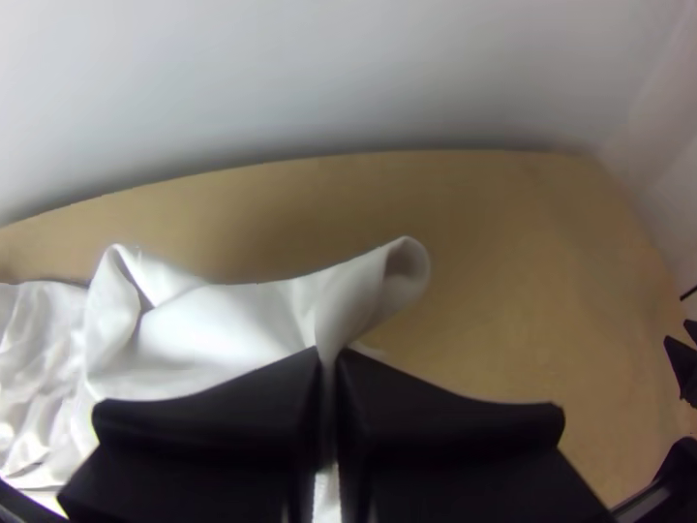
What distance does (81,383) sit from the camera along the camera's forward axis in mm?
212

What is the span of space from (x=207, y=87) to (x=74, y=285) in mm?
284

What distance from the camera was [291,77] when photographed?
386mm

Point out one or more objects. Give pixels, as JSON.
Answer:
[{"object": "white t-shirt", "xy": [210, 334]}]

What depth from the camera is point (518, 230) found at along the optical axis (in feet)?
1.312

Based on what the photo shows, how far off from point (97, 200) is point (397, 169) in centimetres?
37.1

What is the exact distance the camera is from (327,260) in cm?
32.2

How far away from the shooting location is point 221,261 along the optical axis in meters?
0.299

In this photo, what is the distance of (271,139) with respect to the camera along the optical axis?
46.6 cm

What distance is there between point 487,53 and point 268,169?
39.0cm

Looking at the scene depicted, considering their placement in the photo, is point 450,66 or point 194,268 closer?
point 194,268

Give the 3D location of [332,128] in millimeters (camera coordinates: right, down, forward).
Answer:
(-22, -204, 483)

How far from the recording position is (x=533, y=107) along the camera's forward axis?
1.820 ft

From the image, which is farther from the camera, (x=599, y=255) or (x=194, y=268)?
(x=599, y=255)

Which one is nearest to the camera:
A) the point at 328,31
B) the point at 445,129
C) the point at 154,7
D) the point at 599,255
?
the point at 154,7

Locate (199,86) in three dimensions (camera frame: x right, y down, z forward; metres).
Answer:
(-0.183, -0.222, 0.349)

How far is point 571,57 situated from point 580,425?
62.4 centimetres

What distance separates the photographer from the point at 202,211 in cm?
32.4
